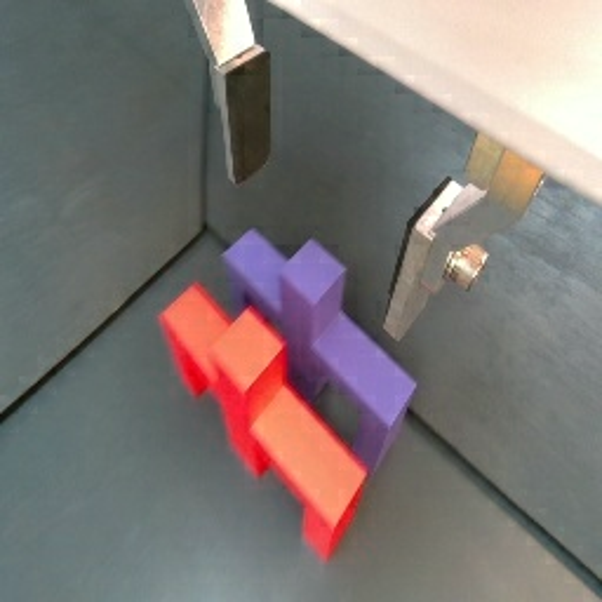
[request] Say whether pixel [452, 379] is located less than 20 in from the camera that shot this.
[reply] yes
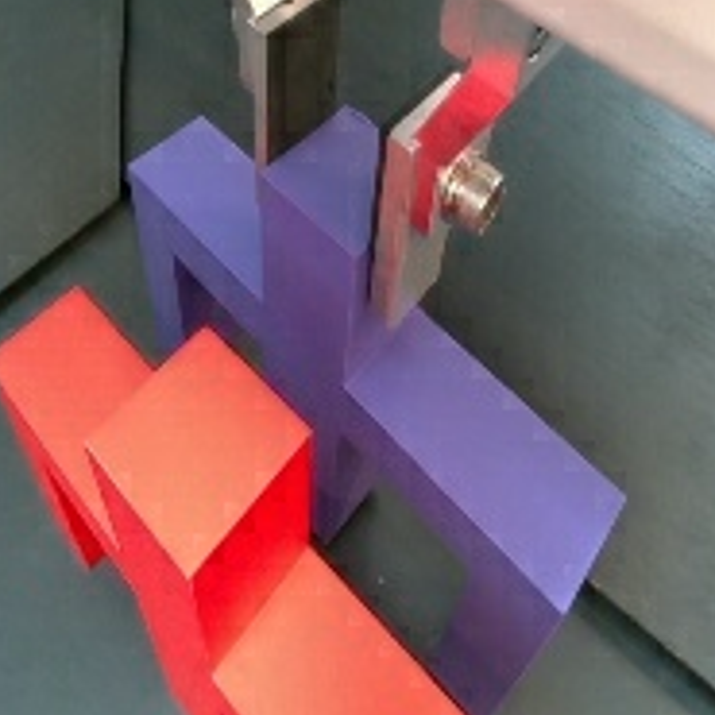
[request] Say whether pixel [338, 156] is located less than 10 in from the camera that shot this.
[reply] yes
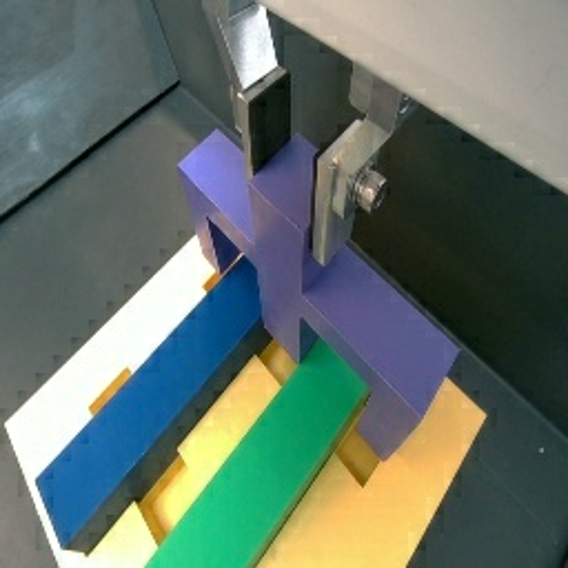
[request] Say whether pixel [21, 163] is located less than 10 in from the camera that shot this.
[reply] no
